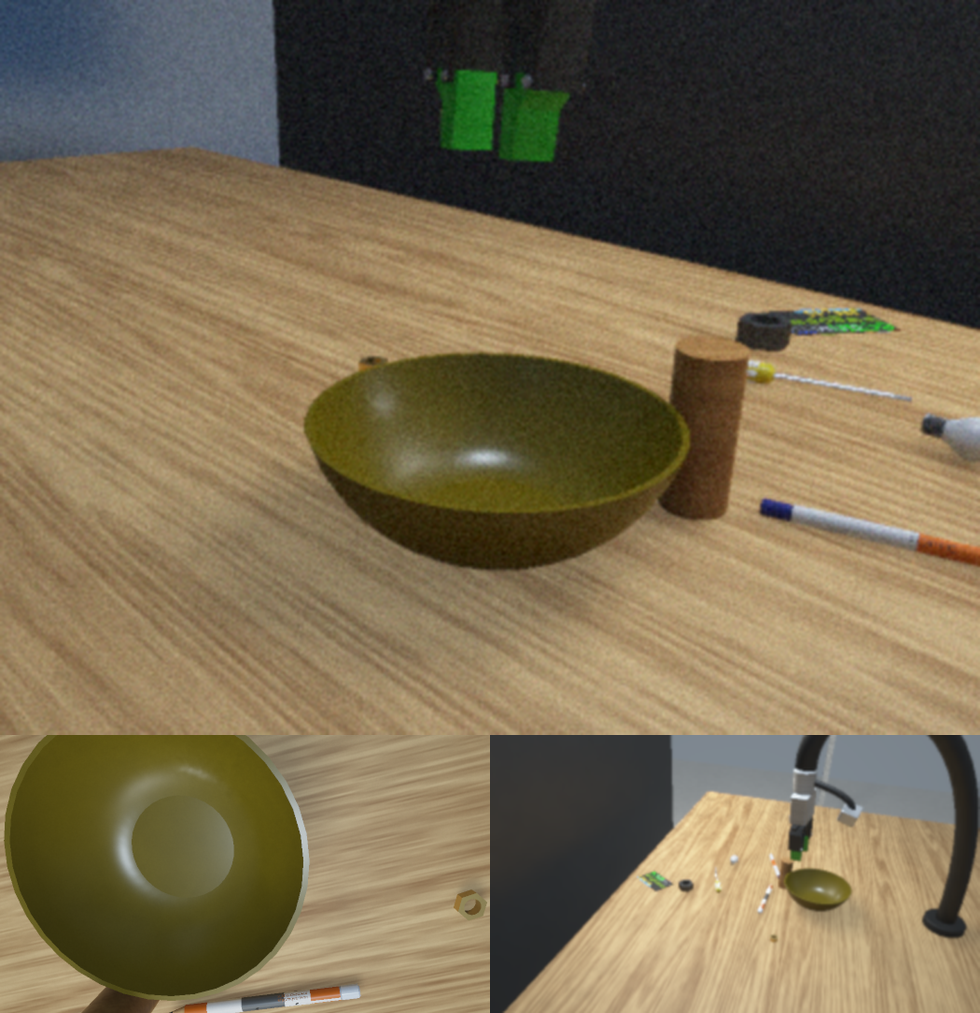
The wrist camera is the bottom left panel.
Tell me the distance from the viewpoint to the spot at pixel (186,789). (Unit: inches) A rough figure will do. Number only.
10

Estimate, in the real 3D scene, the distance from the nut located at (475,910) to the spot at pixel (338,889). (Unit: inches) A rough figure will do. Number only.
3

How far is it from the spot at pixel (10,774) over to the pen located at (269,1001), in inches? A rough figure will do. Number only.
9

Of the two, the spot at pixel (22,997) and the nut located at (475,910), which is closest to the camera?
nut located at (475,910)

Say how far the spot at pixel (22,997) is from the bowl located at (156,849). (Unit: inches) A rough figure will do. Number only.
6

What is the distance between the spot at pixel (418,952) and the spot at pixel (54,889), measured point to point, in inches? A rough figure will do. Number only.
9

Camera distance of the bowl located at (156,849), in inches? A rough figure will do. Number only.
10

